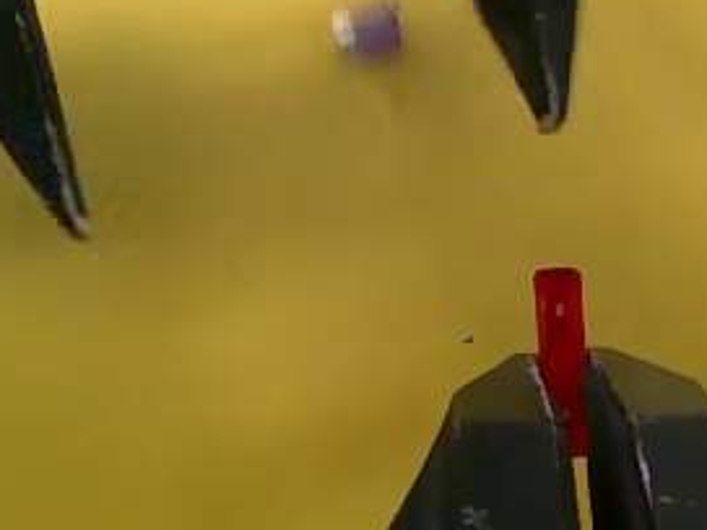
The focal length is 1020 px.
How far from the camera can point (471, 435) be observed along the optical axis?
0.244 feet

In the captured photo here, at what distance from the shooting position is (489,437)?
0.074 metres

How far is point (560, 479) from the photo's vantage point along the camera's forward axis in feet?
0.230

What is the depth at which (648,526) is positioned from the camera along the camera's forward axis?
0.216 ft

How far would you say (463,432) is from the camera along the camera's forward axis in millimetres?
75

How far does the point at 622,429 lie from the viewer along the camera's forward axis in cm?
7.4
